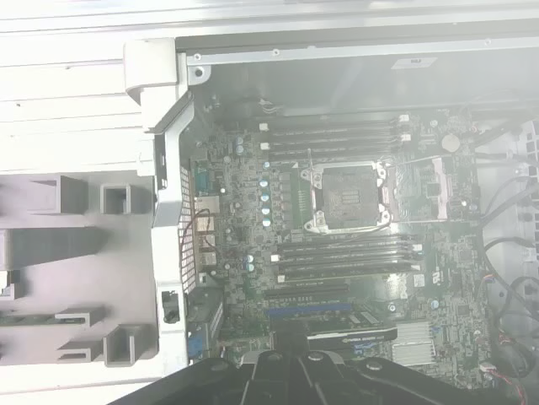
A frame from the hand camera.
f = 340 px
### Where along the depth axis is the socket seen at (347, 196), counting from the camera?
14.1 inches

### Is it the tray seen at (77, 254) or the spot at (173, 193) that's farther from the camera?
the tray seen at (77, 254)

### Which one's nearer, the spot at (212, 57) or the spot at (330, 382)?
the spot at (330, 382)

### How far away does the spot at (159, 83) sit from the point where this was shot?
8.3 inches

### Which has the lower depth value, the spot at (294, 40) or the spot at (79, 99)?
the spot at (294, 40)

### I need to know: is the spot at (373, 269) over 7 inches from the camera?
yes

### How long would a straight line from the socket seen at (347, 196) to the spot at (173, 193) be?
7.9 inches

